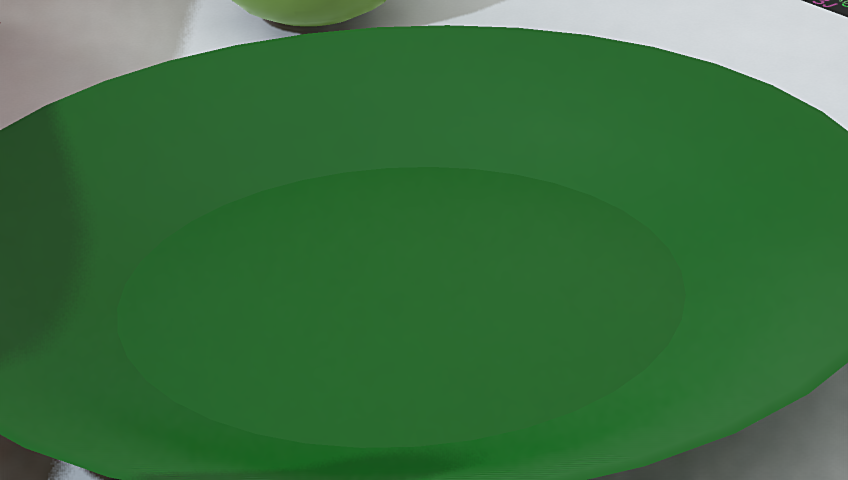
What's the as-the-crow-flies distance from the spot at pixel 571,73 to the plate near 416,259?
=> 3.4 inches
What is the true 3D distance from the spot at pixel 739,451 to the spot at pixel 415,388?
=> 2.7 inches
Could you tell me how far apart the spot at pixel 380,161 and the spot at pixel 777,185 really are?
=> 4.2 inches
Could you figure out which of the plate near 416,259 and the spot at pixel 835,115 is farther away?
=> The spot at pixel 835,115
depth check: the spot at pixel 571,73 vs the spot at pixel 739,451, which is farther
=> The spot at pixel 571,73
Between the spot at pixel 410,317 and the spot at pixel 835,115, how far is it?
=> 6.3 inches
